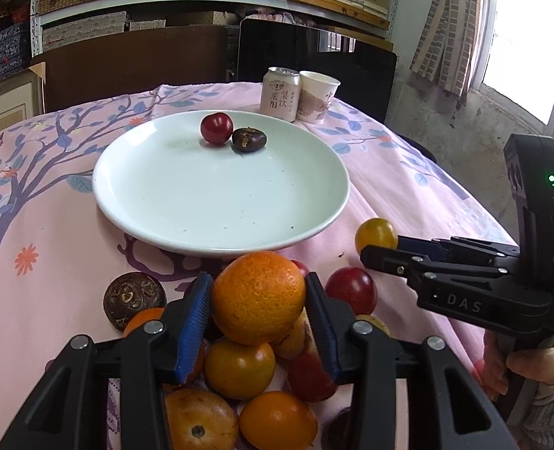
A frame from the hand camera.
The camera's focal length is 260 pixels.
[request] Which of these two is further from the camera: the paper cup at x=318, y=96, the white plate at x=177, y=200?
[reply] The paper cup
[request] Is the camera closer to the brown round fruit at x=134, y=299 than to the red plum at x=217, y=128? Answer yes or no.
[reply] Yes
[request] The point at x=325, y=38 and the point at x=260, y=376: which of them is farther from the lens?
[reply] The point at x=325, y=38
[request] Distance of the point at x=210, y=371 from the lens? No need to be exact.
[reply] 11 cm
